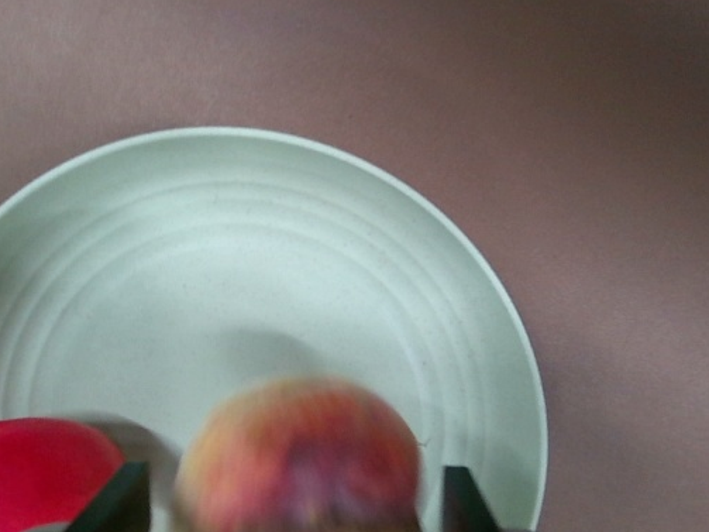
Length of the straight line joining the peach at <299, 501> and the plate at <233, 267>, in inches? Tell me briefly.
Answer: Measured point to point, the peach at <299, 501> and the plate at <233, 267> are 3.9 in apart.
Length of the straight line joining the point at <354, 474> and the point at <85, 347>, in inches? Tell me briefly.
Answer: Measured point to point, the point at <354, 474> and the point at <85, 347> are 4.9 in apart.
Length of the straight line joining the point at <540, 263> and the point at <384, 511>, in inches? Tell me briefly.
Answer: Measured point to point, the point at <540, 263> and the point at <384, 511> are 4.7 in apart.
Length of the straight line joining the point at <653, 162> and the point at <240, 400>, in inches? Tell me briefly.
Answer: Measured point to point, the point at <653, 162> and the point at <240, 400> are 6.9 in apart.
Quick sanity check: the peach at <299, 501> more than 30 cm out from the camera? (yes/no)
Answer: no
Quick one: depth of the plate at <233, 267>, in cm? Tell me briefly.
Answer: Looking through the camera, the plate at <233, 267> is about 20.2 cm away.
